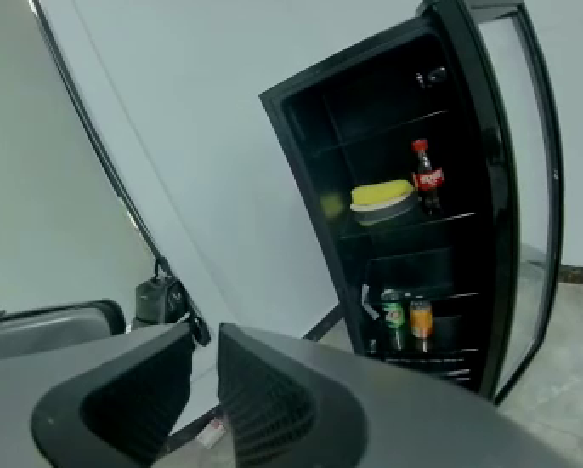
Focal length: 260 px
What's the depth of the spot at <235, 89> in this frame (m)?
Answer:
0.876
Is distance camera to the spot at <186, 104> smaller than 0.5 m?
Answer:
no
